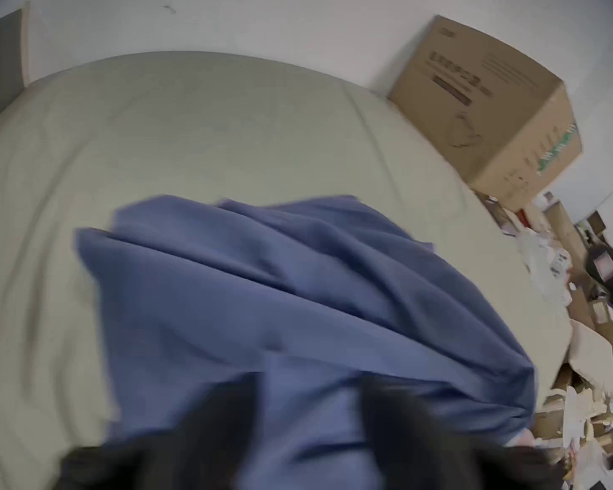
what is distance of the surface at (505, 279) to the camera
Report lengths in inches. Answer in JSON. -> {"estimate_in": 15.6}
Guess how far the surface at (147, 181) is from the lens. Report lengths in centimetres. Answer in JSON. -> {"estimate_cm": 22.0}
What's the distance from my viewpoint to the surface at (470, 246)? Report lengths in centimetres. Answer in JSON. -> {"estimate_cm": 38.9}
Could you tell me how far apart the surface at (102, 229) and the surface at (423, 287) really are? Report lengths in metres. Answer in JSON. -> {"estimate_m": 0.298}
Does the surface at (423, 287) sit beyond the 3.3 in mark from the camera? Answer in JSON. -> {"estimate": true}
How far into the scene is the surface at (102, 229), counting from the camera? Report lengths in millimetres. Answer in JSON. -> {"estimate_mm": 172}
